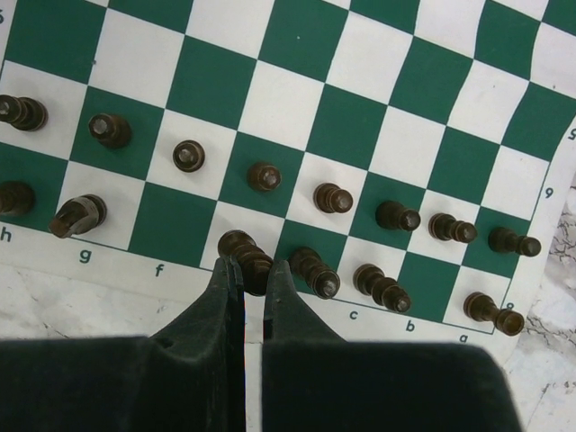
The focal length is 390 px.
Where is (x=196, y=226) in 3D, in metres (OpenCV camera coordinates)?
(-0.047, 0.005, 0.200)

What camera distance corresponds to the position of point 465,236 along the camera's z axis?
20.5cm

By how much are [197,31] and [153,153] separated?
2.50 inches

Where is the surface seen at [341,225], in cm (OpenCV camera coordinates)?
(2.9, 0.5, 21.7)

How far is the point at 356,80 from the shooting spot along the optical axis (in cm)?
20.8

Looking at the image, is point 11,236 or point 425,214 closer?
point 11,236

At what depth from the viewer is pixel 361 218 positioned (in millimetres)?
219

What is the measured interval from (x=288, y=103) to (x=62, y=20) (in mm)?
113

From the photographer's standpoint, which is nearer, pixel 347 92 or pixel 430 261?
pixel 347 92

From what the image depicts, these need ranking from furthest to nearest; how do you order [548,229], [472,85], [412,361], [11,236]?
[548,229] → [472,85] → [11,236] → [412,361]

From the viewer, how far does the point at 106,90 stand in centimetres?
18.3

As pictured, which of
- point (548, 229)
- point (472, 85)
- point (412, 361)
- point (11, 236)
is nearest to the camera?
point (412, 361)

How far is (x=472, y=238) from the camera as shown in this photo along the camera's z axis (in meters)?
0.206

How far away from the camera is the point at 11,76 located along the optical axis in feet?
0.571

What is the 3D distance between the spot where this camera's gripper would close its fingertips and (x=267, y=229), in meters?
0.061

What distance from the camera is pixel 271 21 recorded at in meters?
0.195

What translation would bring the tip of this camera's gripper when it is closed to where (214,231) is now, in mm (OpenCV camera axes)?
(-27, -12, 54)

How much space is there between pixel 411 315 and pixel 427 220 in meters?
0.057

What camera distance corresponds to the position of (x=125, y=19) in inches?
7.13

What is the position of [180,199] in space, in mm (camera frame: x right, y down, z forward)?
(-55, -8, 197)

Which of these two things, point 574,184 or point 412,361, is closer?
point 412,361

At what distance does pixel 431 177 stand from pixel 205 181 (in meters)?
0.126

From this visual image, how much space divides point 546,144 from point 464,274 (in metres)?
0.092

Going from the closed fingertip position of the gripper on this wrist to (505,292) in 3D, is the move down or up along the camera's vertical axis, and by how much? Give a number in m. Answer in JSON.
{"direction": "down", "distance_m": 0.028}

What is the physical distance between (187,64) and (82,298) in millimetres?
129

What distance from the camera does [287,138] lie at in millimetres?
205

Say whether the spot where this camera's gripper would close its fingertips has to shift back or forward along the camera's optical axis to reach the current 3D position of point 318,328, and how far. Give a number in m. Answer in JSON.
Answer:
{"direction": "back", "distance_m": 0.067}
